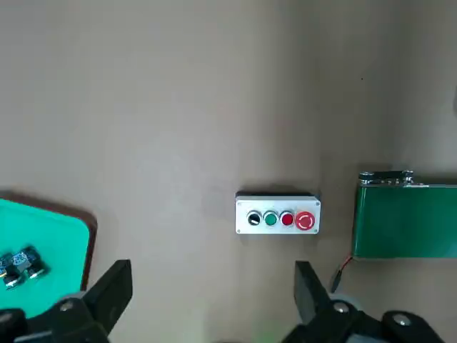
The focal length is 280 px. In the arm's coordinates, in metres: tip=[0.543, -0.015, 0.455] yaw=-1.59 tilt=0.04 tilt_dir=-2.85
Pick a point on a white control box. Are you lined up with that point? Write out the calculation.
White control box: pixel (262, 214)
Spot straight below the gripper: (226, 164)
Gap right in the image ~ 0.071 m
Gap up in the image ~ -0.094 m
Image right, in the arm's axes = (cos(yaw), sin(yaw)) = (cos(-1.59), sin(-1.59)) = (-0.019, -1.000)
Image up, in the arm's axes = (-sin(yaw), cos(yaw)) = (1.000, -0.019)
Move = gap right * image right + gap up * image up = 0.071 * (-0.019, -1.000) + (-0.094) * (1.000, -0.019) = (-0.095, -0.069) m
Target = tip + move = (0.543, -0.015) + (-0.095, -0.069) = (0.448, -0.084) m
Length of the move = sqrt((-0.095)**2 + (-0.069)**2) = 0.117 m
Lined up (within 0.02 m)? 0.117 >= 0.02, so no
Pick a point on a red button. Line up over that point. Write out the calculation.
Red button: pixel (305, 221)
Spot straight below the gripper: (226, 164)
Gap right in the image ~ 0.154 m
Gap up in the image ~ -0.103 m
Image right, in the arm's axes = (cos(yaw), sin(yaw)) = (cos(-1.59), sin(-1.59)) = (-0.019, -1.000)
Image up, in the arm's axes = (-sin(yaw), cos(yaw)) = (1.000, -0.019)
Move = gap right * image right + gap up * image up = 0.154 * (-0.019, -1.000) + (-0.103) * (1.000, -0.019) = (-0.106, -0.152) m
Target = tip + move = (0.543, -0.015) + (-0.106, -0.152) = (0.437, -0.167) m
Length of the move = sqrt((-0.106)**2 + (-0.152)**2) = 0.185 m
Lined up before moving (within 0.02 m)? 0.185 >= 0.02, so no
